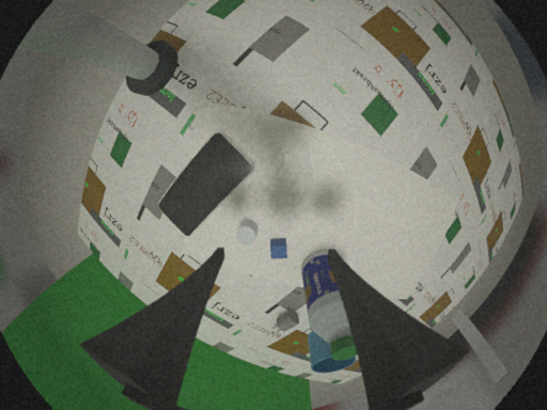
The hand is nearer to either the phone or the bottle, and that one is the bottle.
The TCP must translate sideways to align with the block, by 0.2 centimetres to the right.
Lining my fingers up with the mug takes a sideways move of 8.7 centimetres to the right.
Distance from the claw tips to the cylinder is estimated at 9.0 centimetres.
